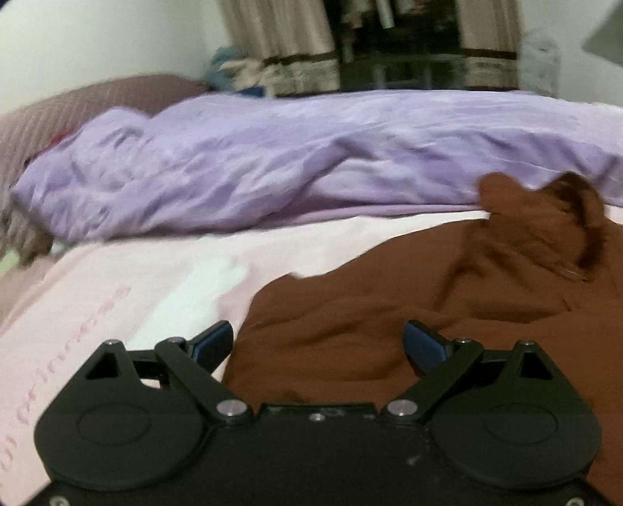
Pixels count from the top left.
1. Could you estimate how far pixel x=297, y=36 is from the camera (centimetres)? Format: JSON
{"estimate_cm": 172.8}
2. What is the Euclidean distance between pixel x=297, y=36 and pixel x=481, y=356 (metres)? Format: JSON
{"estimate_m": 2.332}
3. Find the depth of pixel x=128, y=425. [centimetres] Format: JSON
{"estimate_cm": 4.5}
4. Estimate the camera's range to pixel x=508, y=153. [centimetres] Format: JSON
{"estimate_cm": 28.0}
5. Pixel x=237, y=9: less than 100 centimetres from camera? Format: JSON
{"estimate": false}
